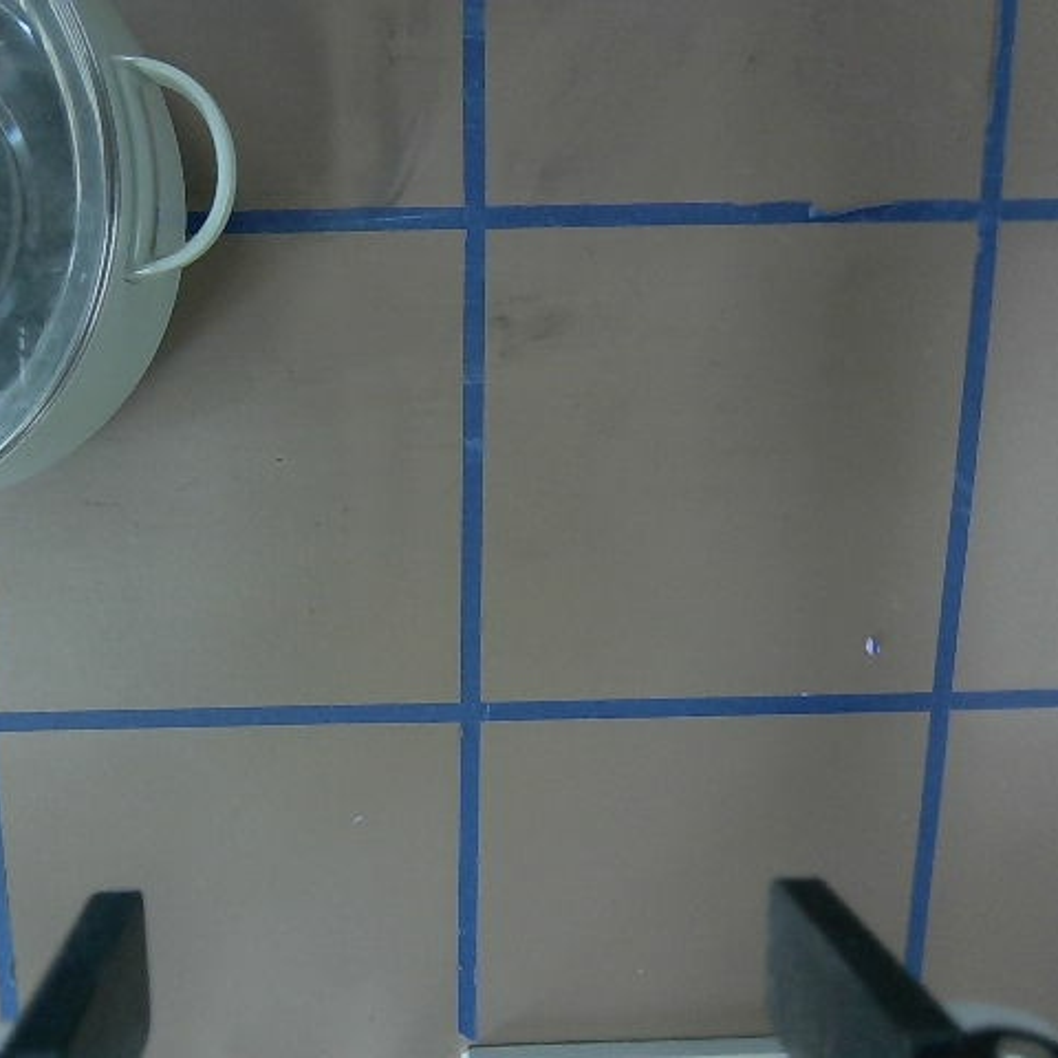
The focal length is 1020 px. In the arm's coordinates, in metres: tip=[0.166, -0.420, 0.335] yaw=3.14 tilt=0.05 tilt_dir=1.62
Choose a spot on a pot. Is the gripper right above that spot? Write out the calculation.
Pot: at (93, 386)
Spot straight below the gripper: (398, 547)
Gap right in the picture ≈ -0.114 m
Gap up in the picture ≈ 0.081 m
Picture right, in the arm's axes = (cos(yaw), sin(yaw)) = (cos(3.14), sin(3.14)) = (-1.000, 0.002)
Picture up, in the arm's axes = (-sin(yaw), cos(yaw)) = (-0.002, -1.000)
Move = gap right × picture right + gap up × picture up = -0.114 × (-1.000, 0.002) + 0.081 × (-0.002, -1.000) = (0.114, -0.081) m
Goal = tip + move = (0.166, -0.420) + (0.114, -0.081) = (0.280, -0.501) m
Length of the move = √(0.114² + (-0.081)²) = 0.140 m
Lined up (within 0.02 m)? 0.140 ≥ 0.02, so no
